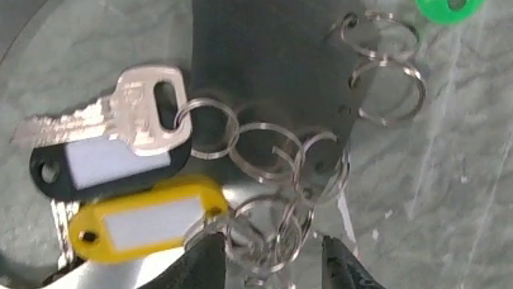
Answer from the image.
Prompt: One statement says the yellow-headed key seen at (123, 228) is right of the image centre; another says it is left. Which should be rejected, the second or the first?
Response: the first

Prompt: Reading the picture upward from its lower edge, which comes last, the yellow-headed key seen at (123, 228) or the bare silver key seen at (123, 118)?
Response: the bare silver key

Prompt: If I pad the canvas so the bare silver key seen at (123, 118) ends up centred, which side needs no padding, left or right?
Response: right

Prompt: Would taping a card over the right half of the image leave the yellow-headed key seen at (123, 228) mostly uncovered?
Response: yes

